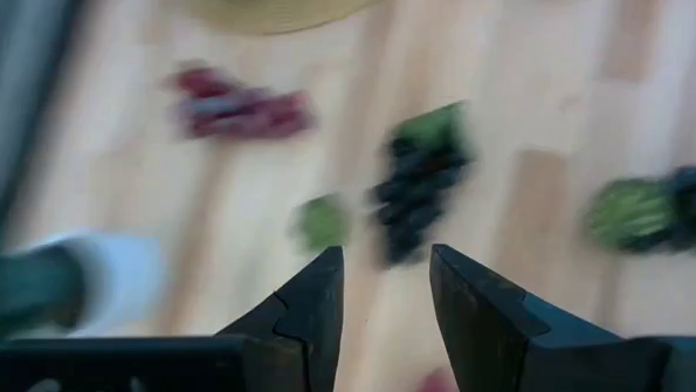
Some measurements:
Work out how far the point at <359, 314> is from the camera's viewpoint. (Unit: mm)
343 mm.

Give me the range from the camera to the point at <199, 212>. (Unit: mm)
381 mm.

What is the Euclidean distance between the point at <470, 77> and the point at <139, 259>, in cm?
35.5 cm.

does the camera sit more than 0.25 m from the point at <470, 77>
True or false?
True.

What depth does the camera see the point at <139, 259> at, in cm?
35.9 cm.

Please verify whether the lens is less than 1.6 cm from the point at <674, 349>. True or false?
False.

